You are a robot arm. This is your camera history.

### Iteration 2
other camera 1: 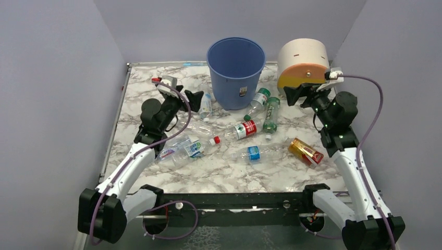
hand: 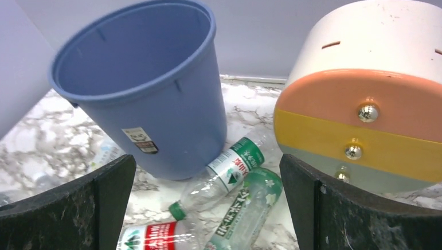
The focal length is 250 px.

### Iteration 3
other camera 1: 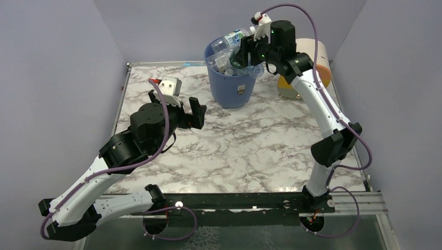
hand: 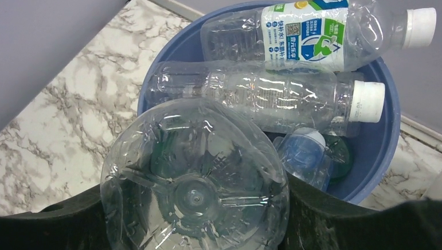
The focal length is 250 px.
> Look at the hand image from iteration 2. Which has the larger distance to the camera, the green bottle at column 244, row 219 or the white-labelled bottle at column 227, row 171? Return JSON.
{"estimate": "white-labelled bottle"}
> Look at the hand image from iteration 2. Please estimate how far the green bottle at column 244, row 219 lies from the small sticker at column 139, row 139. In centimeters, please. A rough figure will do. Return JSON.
{"estimate_cm": 20}
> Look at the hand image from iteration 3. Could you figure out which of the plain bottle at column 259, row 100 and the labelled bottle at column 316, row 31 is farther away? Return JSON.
{"estimate": "plain bottle"}
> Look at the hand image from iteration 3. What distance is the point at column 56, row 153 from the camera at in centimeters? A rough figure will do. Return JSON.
{"estimate_cm": 56}
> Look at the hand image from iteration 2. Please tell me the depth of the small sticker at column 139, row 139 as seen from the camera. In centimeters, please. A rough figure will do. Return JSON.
{"estimate_cm": 36}
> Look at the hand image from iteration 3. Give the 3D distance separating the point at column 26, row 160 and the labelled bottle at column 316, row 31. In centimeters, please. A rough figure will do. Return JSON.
{"estimate_cm": 66}
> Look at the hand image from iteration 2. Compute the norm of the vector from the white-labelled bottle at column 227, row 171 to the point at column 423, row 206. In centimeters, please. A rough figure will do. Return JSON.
{"estimate_cm": 32}
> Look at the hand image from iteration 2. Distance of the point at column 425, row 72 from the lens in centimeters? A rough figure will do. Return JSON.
{"estimate_cm": 25}
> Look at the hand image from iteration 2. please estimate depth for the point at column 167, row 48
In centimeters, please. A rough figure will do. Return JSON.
{"estimate_cm": 48}
